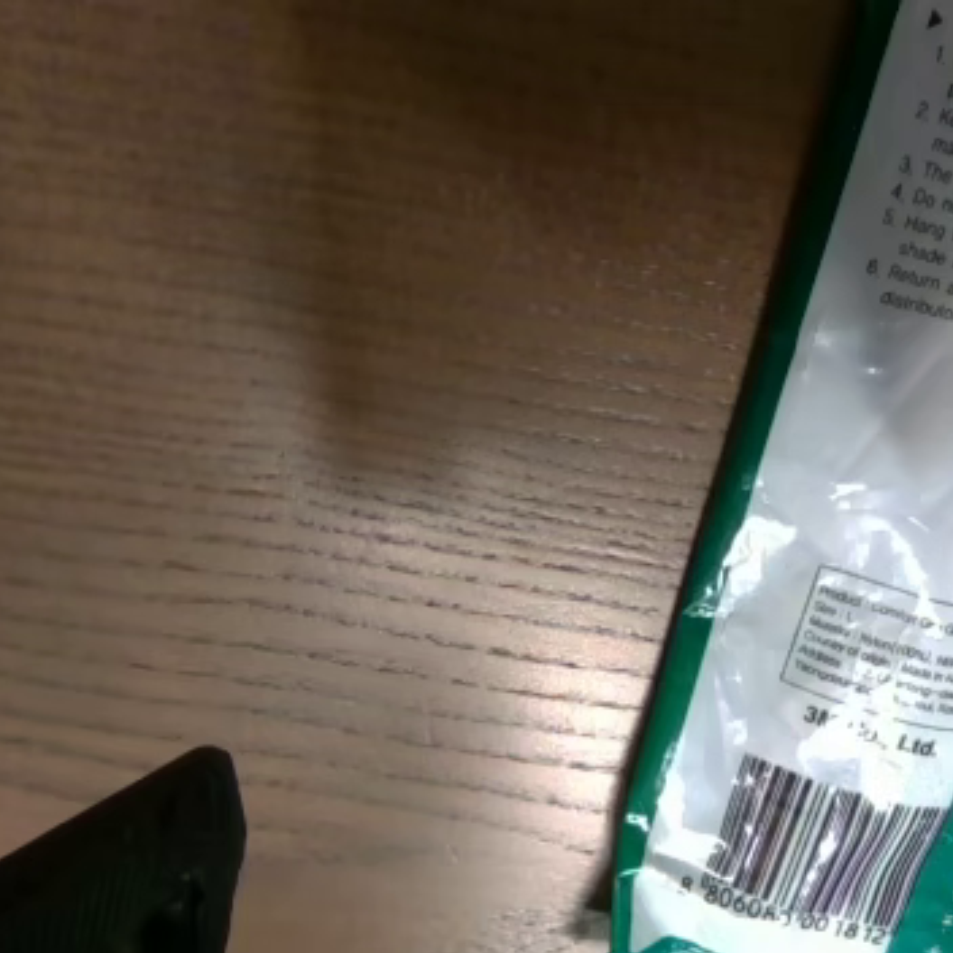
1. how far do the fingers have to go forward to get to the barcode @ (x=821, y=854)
About 4.2 centimetres along the axis.
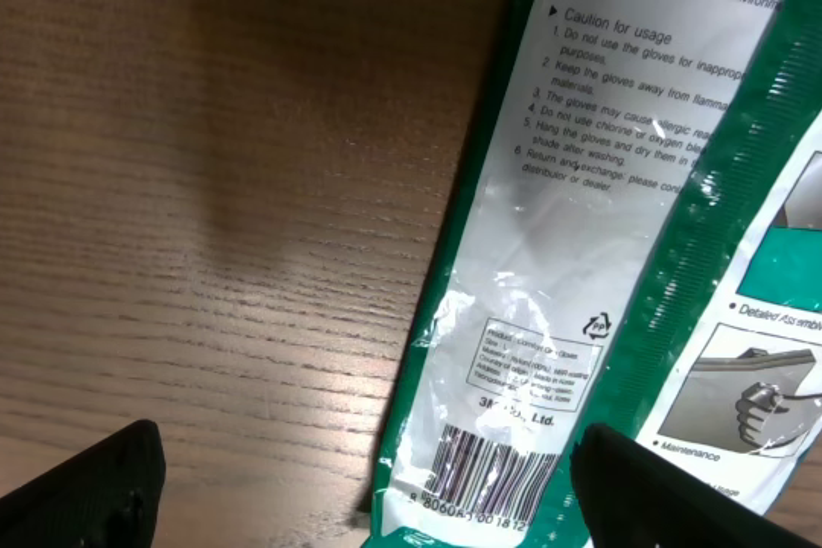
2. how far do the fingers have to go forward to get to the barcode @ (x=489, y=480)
About 4.2 centimetres along the axis.
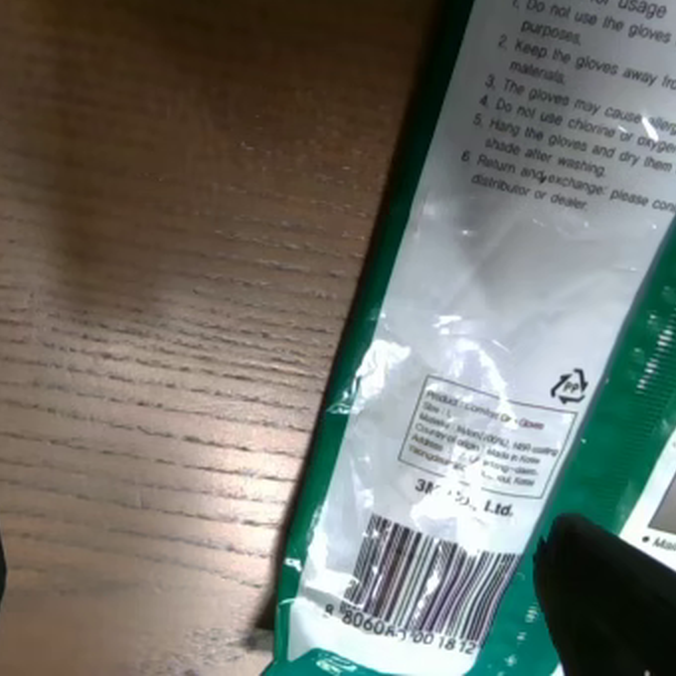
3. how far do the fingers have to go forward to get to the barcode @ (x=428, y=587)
About 4.2 centimetres along the axis.
